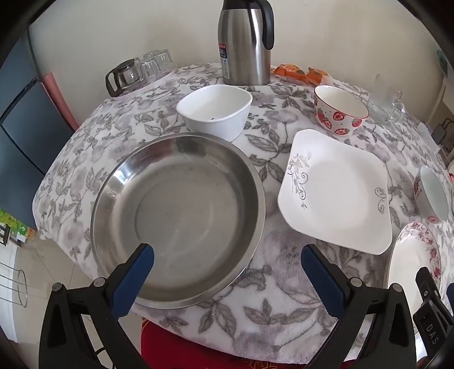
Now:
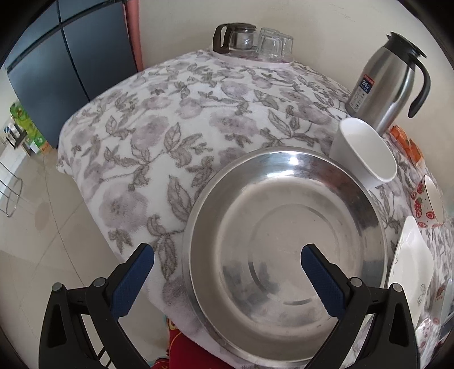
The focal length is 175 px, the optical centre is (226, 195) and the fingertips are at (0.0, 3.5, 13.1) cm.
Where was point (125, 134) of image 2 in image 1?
[67, 190]
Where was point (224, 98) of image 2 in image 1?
[117, 133]
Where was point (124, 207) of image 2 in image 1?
[73, 232]
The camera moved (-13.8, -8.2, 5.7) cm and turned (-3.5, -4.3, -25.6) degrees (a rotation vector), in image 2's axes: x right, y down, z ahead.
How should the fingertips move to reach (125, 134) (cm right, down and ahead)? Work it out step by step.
Same point in image 1: (67, 190)
Lens distortion: too large to triangulate
Depth by eye ≈ 23.6 cm
Right of the camera ≈ -16.2 cm
Down from the camera ≈ -9.8 cm
From the fingertips = (right, down, depth) - fingertips = (-16.2, -9.8, 23.6) - (0.0, 3.5, 13.1) = (-16.2, -13.3, 10.5) cm
Is that point where the fingertips would close? no
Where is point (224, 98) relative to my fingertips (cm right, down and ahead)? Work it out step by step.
Same point in image 1: (117, 133)
Lens distortion: too large to triangulate
Depth by eye ≈ 28.2 cm
Right of the camera ≈ -0.4 cm
Down from the camera ≈ -17.7 cm
From the fingertips = (right, down, depth) - fingertips = (-0.4, -17.7, 28.2) - (0.0, 3.5, 13.1) = (-0.4, -21.2, 15.1) cm
Is that point where the fingertips would close? no
